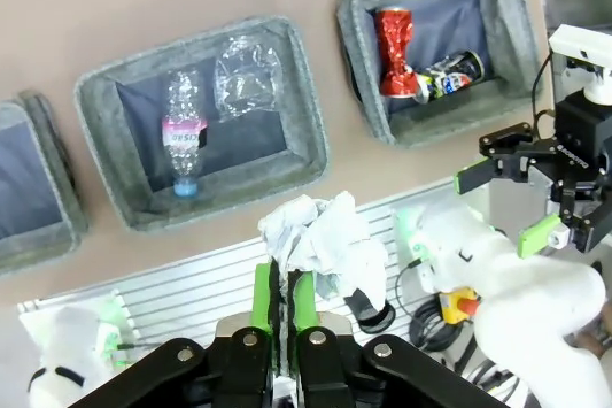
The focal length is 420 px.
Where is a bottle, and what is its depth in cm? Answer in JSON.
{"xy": [183, 123], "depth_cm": 52.0}
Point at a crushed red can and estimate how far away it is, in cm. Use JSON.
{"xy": [395, 29], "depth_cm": 52.0}
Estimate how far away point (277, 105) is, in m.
0.576
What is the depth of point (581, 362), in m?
0.413
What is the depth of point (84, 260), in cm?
61.0
